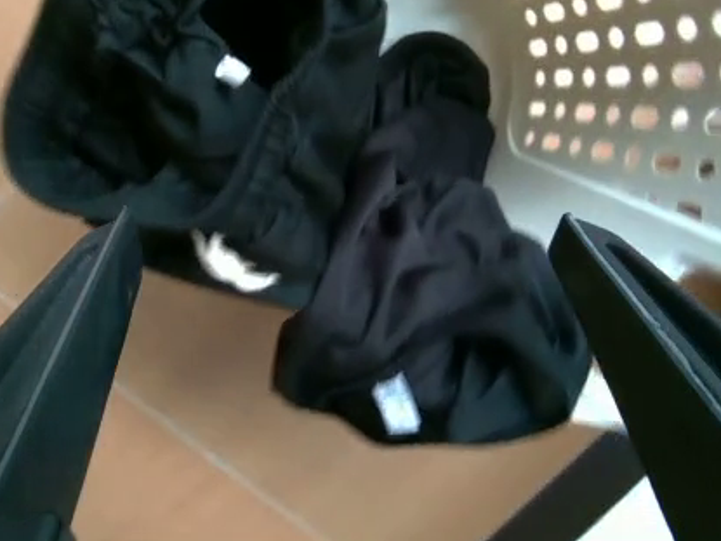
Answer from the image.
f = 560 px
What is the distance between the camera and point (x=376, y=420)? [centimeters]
35.8 centimeters.
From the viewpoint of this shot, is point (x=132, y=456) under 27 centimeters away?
No.
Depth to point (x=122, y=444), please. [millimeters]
642 millimeters.
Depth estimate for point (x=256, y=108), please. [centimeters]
26.7 centimeters.
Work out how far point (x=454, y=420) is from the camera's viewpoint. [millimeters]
356 millimeters.
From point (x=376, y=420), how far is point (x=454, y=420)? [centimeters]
4.8 centimeters.
